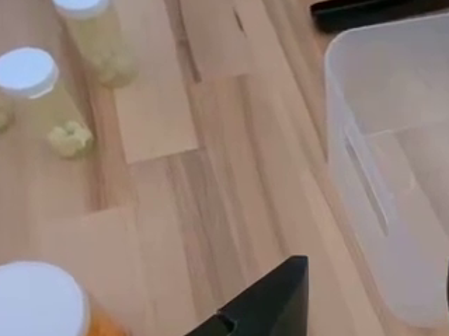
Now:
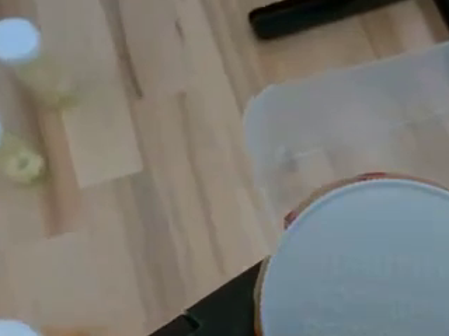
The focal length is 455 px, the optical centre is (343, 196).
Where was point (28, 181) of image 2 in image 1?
[73, 152]
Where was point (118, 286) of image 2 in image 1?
[164, 268]
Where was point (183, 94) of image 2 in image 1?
[242, 78]
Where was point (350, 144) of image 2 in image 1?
[421, 130]
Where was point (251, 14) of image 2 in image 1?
[313, 7]
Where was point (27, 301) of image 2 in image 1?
hidden
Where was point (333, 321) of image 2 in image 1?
out of view
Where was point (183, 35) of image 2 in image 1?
[243, 27]
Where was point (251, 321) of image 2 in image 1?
on the gripper
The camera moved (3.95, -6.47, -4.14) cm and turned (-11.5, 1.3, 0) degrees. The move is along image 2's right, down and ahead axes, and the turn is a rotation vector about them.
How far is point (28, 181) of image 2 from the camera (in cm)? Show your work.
Same point in image 1: (73, 152)
Lens distortion: small
With the camera's turn undone = (73, 152) rotated by (11.5, -1.3, 0) degrees = (47, 55)
Parallax in y = 55 − 181 = -126 px
Pixels from centre = 55 − 196 = -141 px
Depth = (focal length × move down − pixels from centre × move ahead) ÷ parallax = (455 × (-6.47) − (-141) × (-4.14)) ÷ (-126) = (-2943.85 − 583.74) ÷ (-126) = -3527.59 ÷ (-126) = 28.0 cm
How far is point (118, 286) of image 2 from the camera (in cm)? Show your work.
Same point in image 1: (164, 268)
Lens distortion: small
With the camera's turn undone = (164, 268) rotated by (11.5, -1.3, 0) degrees = (154, 176)
Parallax in y = 176 − 286 = -110 px
Pixels from centre = 176 − 196 = -20 px
Depth = (focal length × move down − pixels from centre × move ahead) ÷ parallax = (455 × (-6.47) − (-20) × (-4.14)) ÷ (-110) = (-2943.85 − 82.8) ÷ (-110) = -3026.65 ÷ (-110) = 27.5 cm
